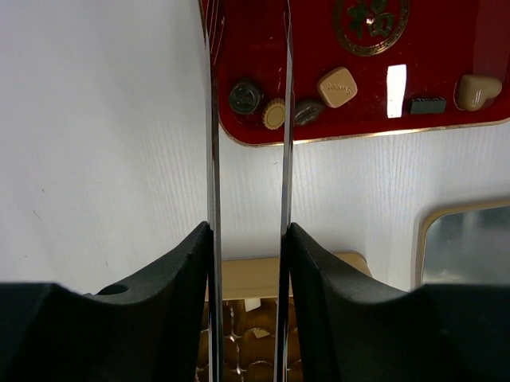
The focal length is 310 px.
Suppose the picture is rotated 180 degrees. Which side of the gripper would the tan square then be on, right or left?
left
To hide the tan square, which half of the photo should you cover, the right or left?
right
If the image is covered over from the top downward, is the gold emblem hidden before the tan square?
yes
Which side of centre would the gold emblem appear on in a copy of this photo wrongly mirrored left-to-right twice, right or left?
right
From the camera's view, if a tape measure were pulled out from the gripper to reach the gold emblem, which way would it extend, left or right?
right
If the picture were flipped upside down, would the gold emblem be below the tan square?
yes
